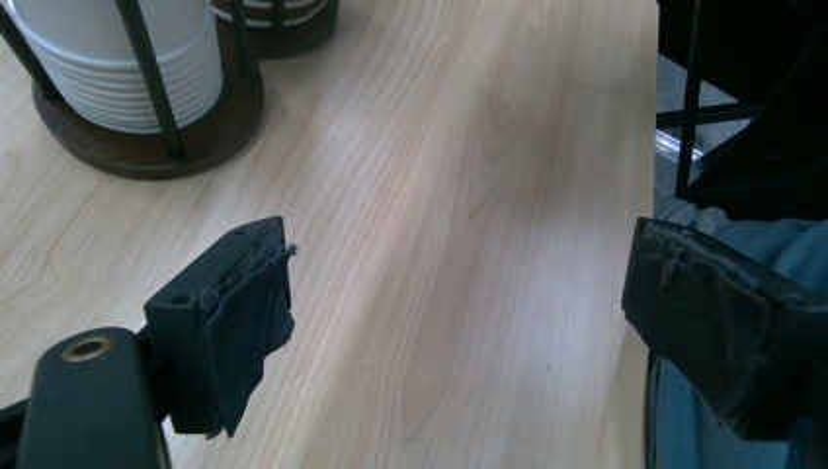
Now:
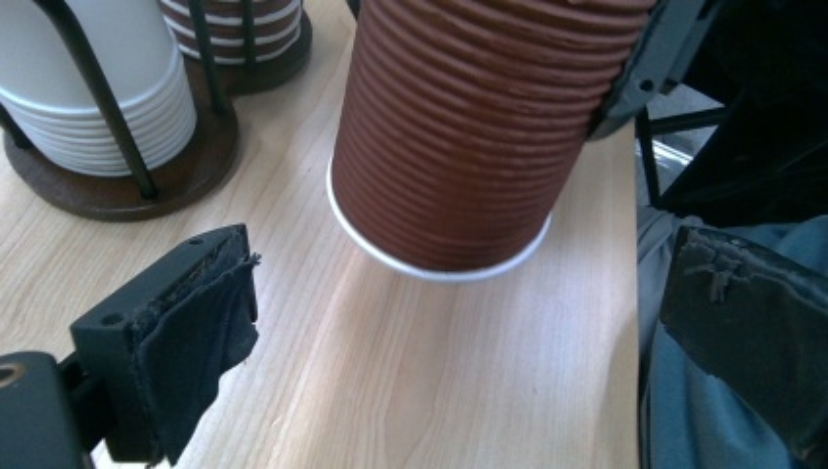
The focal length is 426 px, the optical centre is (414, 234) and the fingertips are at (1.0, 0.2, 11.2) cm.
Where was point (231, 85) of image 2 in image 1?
[257, 48]
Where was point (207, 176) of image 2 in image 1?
[233, 139]
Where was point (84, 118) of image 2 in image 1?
[119, 71]
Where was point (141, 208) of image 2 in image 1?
[168, 167]
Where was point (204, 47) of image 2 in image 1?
[236, 9]
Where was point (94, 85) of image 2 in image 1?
[135, 38]
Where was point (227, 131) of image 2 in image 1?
[253, 95]
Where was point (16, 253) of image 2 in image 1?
[45, 205]
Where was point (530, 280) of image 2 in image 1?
[547, 260]
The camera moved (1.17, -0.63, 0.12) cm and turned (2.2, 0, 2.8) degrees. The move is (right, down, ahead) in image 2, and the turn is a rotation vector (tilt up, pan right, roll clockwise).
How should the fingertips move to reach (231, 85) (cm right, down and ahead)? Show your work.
Match in image 1: (257, 48)
Lens distortion: small
Corrected for the turn = (257, 48) rotated by (-2.2, 0, -2.8) degrees = (251, 75)
Shift in x = 251 - 231 = 20 px
Pixels from centre = 251 - 414 = -163 px
Depth = (focal length * move right - pixels from centre * move ahead) / shift = (426 * 1.17 - (-163) * 0.12) / 20 = (498.42 - (-19.56)) / 20 = 517.98 / 20 = 25.9 cm
Right of the camera ~ -11.2 cm
Down from the camera ~ -9.2 cm
Offset = (right, down, depth) - fingertips = (-11.2, -9.2, 25.9) - (1.0, 0.2, 11.2) = (-12.2, -9.4, 14.7) cm
Between the fingers? no
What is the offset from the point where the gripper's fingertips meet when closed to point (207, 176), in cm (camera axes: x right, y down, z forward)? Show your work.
Match in image 1: (233, 139)
Lens distortion: small
Corrected for the turn = (233, 139) rotated by (-2.2, 0, -2.8) degrees = (230, 165)
Shift in x = 230 - 207 = 23 px
Pixels from centre = 230 - 414 = -184 px
Depth = (focal length * move right - pixels from centre * move ahead) / shift = (426 * 1.17 - (-184) * 0.12) / 23 = (498.42 - (-22.08)) / 23 = 520.5 / 23 = 22.6 cm
Right of the camera = (x - centre x) * depth / focal length = (207 - 414) * 22.6 / 426 = -11.0 cm
Down from the camera = (y - centre y) * depth / focal length = (176 - 234) * 22.6 / 426 = -3.1 cm
Offset = (right, down, depth) - fingertips = (-11.0, -3.1, 22.6) - (1.0, 0.2, 11.2) = (-12.0, -3.3, 11.4) cm
Between the fingers? no
